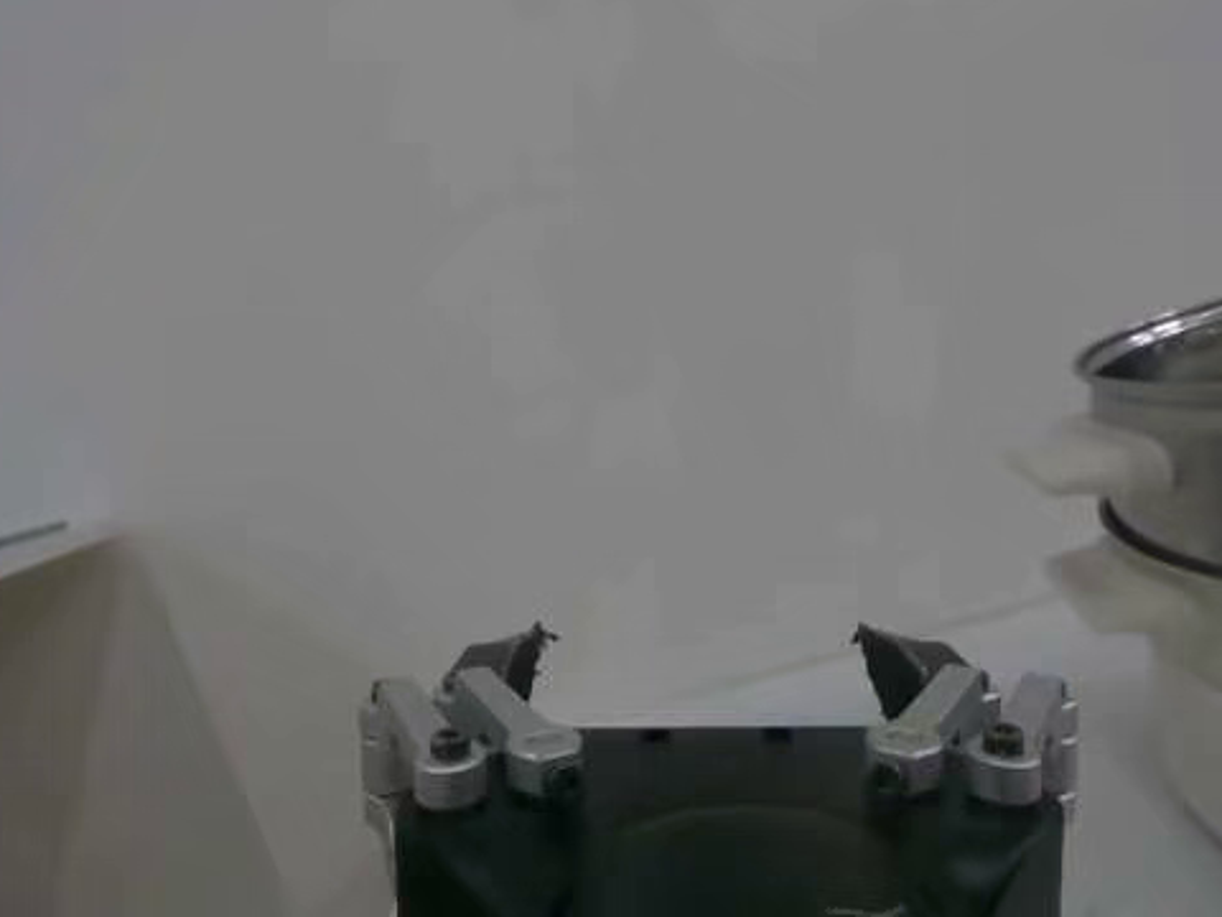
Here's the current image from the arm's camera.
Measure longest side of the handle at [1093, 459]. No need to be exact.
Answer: 7 centimeters
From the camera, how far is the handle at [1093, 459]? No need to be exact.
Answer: 34 centimeters
